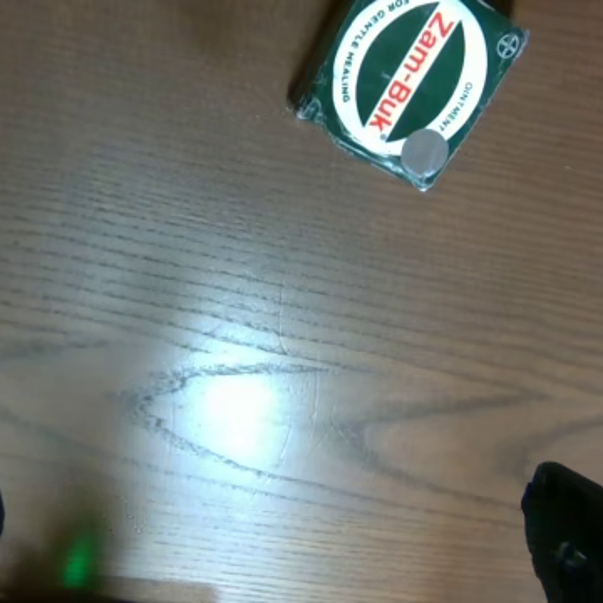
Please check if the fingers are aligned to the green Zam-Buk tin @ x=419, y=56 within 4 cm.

Nope

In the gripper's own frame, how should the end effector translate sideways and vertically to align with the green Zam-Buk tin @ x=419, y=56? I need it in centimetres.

right: 5.6 and up: 6.6

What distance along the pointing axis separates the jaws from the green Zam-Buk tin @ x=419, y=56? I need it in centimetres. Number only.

13.5

